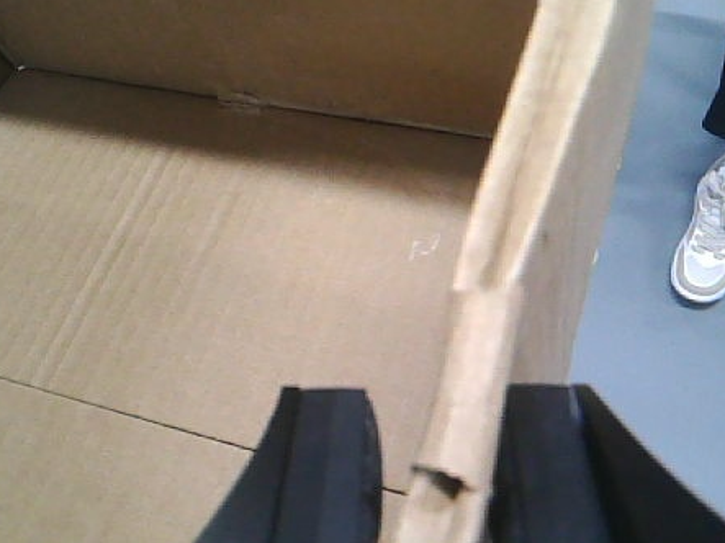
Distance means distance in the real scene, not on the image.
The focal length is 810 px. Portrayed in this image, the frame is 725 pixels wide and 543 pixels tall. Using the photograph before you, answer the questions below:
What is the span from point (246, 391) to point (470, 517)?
8.91 inches

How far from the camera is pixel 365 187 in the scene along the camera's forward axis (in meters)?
0.333

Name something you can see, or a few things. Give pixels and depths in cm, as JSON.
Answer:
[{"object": "carton", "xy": [200, 233], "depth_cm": 35.0}]

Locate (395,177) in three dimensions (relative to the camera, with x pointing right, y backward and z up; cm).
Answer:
(1.4, -33.5, 4.0)

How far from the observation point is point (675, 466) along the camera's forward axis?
1013 mm

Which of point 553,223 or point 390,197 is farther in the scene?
point 390,197

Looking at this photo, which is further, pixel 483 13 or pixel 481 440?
pixel 483 13

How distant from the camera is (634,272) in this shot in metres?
1.041

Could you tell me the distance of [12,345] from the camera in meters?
0.347

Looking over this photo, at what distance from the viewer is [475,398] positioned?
0.097 m

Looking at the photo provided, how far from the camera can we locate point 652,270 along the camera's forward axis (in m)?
1.031

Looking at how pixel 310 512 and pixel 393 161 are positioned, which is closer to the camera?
pixel 310 512

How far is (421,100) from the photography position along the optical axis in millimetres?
326

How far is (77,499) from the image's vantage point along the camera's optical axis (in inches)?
12.17

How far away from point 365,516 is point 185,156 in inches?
11.91

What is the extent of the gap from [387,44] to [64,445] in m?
0.198

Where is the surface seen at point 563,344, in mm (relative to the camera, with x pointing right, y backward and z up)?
(46, -179, -17)

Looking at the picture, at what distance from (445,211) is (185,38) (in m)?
0.138
